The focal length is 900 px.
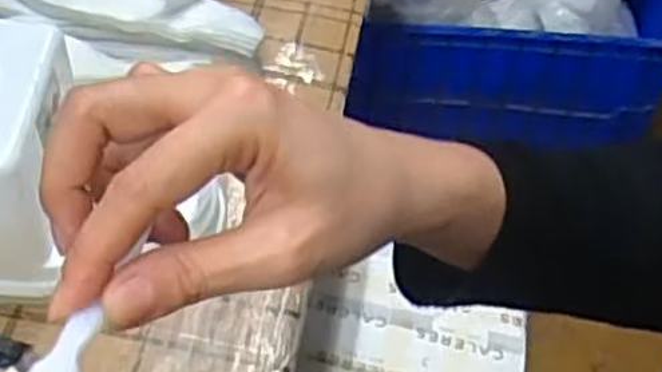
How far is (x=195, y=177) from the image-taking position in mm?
256

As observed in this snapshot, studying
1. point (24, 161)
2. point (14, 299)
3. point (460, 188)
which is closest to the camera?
point (460, 188)

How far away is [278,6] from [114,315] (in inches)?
15.34

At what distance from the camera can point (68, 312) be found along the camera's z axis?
25.2 centimetres

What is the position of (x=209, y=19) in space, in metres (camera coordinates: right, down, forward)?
(-0.072, -0.099, 0.529)

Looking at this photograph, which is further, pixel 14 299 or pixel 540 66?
pixel 540 66

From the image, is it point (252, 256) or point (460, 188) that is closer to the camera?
point (252, 256)

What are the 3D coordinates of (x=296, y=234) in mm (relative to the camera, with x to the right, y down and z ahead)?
(-10, 14, 269)

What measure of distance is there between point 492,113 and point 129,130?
4.125 feet

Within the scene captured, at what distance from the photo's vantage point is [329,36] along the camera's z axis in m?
0.60

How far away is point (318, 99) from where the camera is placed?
0.56m

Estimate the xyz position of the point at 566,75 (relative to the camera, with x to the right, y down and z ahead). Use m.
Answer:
(0.371, -0.175, 1.430)

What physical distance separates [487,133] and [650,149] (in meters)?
1.11

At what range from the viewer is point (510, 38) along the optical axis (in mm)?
1355

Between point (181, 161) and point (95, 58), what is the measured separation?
301mm

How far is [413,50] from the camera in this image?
1.34 meters

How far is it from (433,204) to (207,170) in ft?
0.28

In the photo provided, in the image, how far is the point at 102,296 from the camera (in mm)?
254

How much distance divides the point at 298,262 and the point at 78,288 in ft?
0.21

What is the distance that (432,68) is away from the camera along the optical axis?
1.38m

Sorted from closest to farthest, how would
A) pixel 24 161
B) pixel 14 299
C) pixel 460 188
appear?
pixel 460 188 → pixel 24 161 → pixel 14 299

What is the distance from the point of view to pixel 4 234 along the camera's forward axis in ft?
1.36

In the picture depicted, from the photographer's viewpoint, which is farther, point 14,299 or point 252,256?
point 14,299
